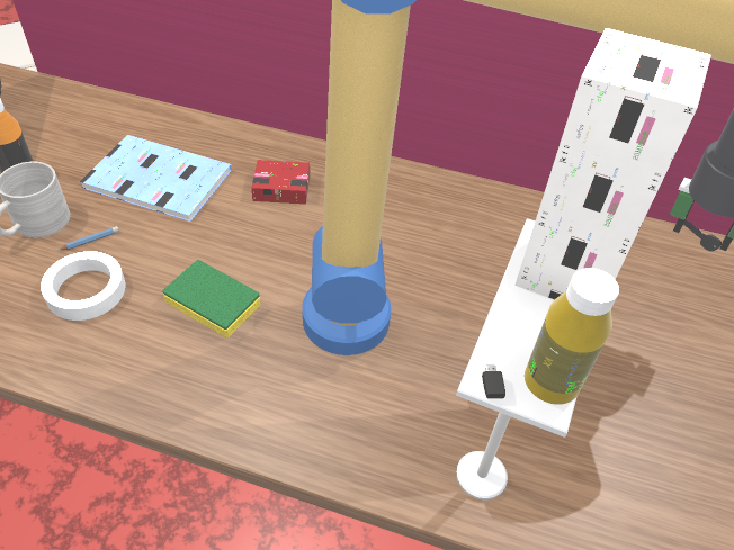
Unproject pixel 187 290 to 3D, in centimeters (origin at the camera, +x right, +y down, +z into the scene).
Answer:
(-24.3, 2.1, 92.8)

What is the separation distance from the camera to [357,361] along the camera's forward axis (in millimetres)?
895

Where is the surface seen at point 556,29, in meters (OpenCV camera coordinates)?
(0.330, -0.427, 1.207)

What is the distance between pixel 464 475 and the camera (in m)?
0.788

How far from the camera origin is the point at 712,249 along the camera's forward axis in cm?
84.6

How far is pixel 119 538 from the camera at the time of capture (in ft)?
5.077

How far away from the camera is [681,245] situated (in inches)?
42.13

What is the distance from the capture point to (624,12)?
1.920 ft

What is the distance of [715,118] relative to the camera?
48.53 inches

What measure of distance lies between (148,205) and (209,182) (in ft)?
0.336

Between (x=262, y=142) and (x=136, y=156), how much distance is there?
21.1 cm

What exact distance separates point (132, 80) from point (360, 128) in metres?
1.122

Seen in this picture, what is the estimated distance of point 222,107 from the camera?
5.144 ft

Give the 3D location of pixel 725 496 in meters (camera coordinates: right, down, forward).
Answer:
(0.411, 0.255, 0.795)

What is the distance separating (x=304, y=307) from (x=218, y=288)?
12.4 cm

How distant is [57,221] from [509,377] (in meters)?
0.766

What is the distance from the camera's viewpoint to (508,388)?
0.519 metres
